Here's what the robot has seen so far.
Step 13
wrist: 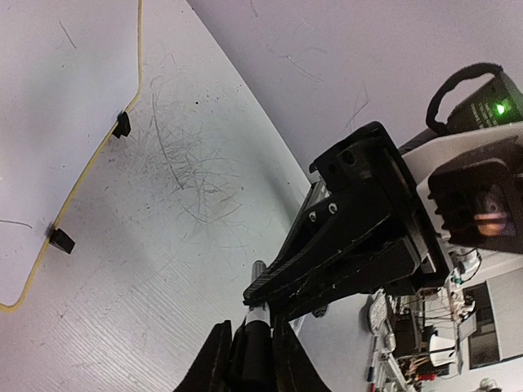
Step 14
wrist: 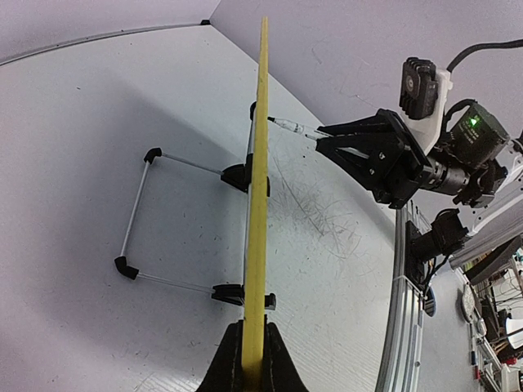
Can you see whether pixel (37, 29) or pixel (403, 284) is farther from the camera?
Pixel (403, 284)

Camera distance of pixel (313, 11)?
566 mm

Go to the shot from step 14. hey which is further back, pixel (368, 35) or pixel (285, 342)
Pixel (368, 35)

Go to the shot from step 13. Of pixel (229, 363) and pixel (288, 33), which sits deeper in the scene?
Pixel (288, 33)

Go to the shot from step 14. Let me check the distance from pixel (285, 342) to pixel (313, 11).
679 mm

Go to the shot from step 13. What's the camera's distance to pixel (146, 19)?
423 mm

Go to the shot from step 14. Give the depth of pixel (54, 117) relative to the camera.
266 mm

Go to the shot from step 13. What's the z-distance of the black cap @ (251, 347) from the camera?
74 mm

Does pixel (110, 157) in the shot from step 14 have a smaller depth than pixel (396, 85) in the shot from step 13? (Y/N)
Y

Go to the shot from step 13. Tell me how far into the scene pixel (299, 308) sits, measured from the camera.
117 mm

